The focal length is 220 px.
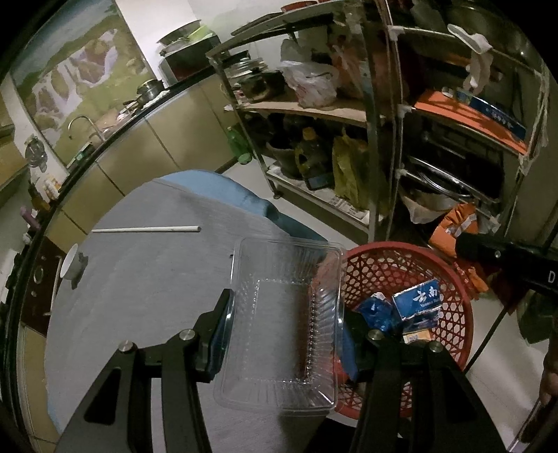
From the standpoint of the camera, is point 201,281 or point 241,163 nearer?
point 201,281

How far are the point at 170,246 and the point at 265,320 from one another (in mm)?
274

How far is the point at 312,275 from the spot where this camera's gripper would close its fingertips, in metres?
0.03

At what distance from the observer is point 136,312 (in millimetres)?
277

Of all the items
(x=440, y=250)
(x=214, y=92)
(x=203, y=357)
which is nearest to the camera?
(x=203, y=357)

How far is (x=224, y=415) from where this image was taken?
16.3 centimetres

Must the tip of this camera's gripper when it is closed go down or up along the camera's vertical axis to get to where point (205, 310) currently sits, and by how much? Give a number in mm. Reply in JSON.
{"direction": "down", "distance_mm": 54}

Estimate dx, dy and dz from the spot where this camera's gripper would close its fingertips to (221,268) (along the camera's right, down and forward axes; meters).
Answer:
(-0.075, 0.004, 0.144)

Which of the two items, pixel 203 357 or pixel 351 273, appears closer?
pixel 203 357

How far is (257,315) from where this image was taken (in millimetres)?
136

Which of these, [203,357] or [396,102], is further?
[396,102]

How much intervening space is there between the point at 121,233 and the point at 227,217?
0.35 m

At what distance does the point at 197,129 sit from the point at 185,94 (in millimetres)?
280

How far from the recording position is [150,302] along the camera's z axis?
281 millimetres

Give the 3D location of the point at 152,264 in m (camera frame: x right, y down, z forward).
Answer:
(-0.222, 0.046, 0.328)

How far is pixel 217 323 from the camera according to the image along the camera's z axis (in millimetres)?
85

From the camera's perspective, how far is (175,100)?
41.83 inches

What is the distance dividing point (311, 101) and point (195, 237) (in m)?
0.49

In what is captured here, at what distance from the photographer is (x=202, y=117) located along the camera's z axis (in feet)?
4.06

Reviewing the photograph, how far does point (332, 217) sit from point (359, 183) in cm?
39.9

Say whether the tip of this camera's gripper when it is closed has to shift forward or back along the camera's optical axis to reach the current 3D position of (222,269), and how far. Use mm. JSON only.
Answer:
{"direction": "forward", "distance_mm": 143}

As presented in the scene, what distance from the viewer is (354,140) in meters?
0.59

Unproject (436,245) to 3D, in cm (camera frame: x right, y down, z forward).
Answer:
(12.1, 0.5, 13.2)

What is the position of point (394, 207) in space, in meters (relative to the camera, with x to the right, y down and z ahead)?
(0.367, -0.100, 0.599)

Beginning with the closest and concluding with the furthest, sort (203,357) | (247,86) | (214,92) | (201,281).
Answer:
(203,357), (201,281), (247,86), (214,92)

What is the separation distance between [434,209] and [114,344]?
82.2cm

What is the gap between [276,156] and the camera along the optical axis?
35.89 inches
